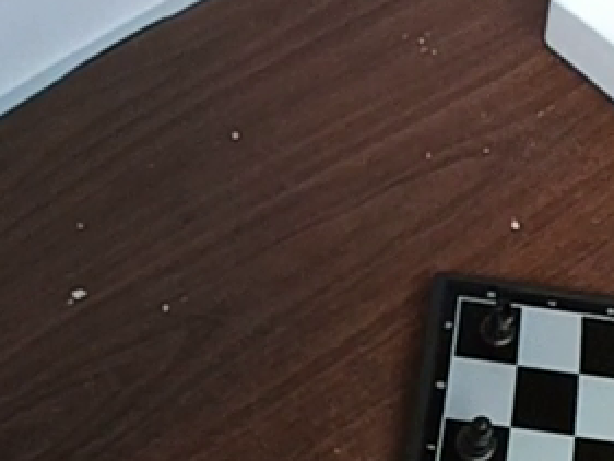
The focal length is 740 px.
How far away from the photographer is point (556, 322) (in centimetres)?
35.4

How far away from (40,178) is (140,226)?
0.09 meters

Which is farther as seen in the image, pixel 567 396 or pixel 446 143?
pixel 446 143

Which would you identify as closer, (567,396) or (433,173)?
(567,396)

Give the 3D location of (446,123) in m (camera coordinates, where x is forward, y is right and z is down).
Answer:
(0.448, 0.087, -0.066)

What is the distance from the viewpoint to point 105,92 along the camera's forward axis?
49.7 cm

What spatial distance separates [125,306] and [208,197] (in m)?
0.08

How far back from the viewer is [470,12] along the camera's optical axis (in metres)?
0.50

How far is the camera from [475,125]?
445 mm

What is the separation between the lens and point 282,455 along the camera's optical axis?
0.35 metres

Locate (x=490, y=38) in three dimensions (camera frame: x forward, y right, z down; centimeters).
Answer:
(48.4, 12.6, -13.2)

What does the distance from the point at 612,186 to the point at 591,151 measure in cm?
2.7

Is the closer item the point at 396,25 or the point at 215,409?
the point at 215,409

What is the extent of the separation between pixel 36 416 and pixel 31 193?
0.15m

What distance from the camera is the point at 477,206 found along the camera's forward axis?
0.41 m

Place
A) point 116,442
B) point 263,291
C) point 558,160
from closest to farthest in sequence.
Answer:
point 116,442
point 263,291
point 558,160

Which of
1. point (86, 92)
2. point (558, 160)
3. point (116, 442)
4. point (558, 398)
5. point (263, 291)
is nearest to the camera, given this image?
point (558, 398)

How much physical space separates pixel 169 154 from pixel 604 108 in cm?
27.9

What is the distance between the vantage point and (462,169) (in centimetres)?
42.9

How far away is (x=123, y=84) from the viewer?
19.62 inches

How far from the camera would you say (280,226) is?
0.42 metres

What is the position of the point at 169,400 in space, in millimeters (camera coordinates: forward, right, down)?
(370, -71, 88)

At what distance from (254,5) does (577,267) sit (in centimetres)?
29.6
